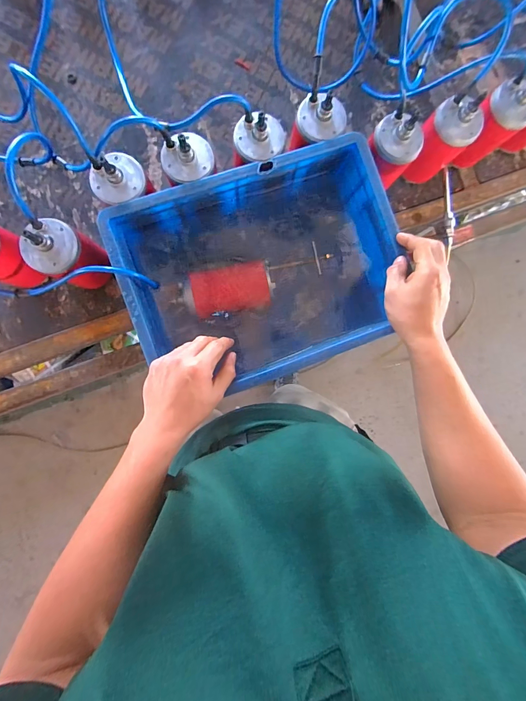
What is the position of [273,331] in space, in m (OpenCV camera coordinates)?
(0.017, -0.033, 0.529)

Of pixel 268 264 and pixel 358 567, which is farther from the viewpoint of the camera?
pixel 268 264

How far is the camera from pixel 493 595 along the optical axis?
20.6 centimetres

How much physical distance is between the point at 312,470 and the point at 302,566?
109 mm

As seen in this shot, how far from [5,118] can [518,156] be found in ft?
2.98

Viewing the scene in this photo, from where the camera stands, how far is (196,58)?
57.8cm

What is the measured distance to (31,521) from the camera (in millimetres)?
1347

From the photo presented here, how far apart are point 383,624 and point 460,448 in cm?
25.7

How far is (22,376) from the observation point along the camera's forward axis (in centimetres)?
106.5

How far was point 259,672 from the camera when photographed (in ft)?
0.59

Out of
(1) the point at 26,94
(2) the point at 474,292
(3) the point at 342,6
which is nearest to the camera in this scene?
(1) the point at 26,94

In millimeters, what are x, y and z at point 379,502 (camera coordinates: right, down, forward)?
(98, 126, 282)

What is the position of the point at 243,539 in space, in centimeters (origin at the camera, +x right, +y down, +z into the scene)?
(-1.5, 14.3, 26.1)

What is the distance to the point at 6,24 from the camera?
548 mm

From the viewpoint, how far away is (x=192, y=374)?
0.40 metres

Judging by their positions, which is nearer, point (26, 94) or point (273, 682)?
point (273, 682)

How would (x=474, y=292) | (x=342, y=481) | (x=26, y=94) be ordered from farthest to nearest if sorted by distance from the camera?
1. (x=474, y=292)
2. (x=26, y=94)
3. (x=342, y=481)

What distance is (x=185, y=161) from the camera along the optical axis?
443 mm

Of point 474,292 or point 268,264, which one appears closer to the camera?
point 268,264

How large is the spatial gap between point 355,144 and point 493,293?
1.30 metres

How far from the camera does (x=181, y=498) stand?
0.37 metres

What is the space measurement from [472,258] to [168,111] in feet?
4.51

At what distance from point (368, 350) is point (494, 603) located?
4.028 feet
